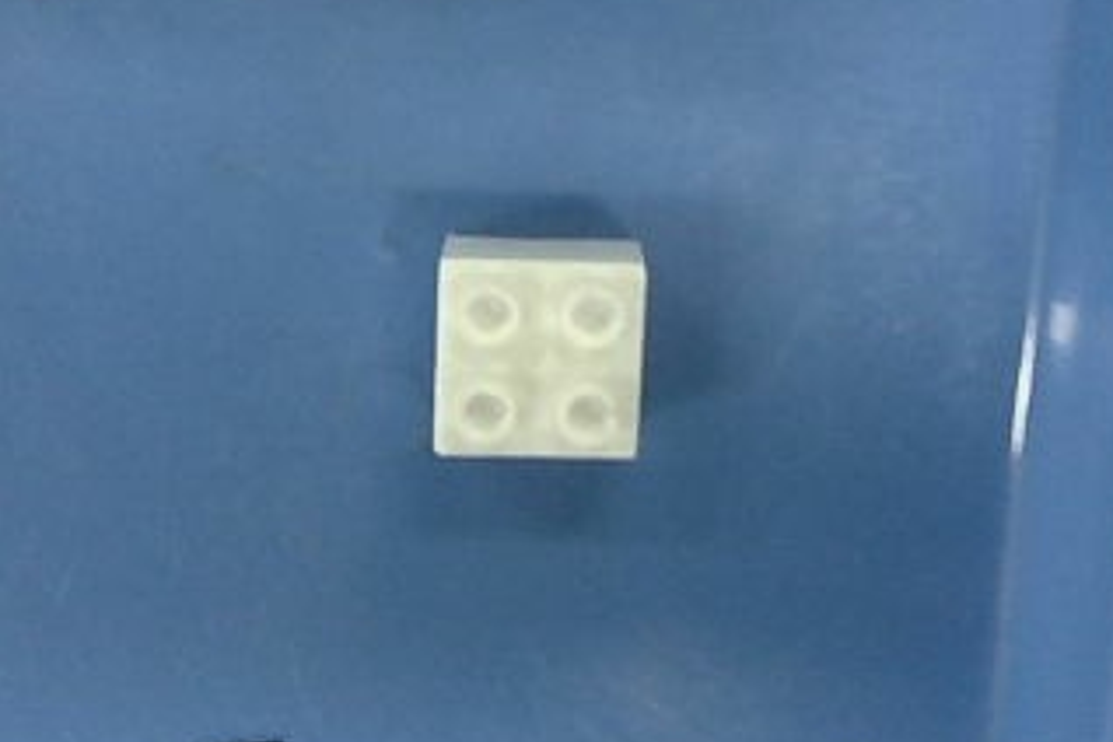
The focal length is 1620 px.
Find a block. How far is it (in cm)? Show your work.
Pixel: (537, 355)
Opposite edges: (536, 456), (544, 239)
Apparent span = sqrt((544 - 536)^2 + (456 - 239)^2) = 217 px
Real span: about 3.4 cm
Distance from the camera = focal length * real span / apparent span = 1620 * 3.4 / 217 = 25.4 cm
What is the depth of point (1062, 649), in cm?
27.5
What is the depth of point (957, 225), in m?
0.27
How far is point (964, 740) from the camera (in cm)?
29.2
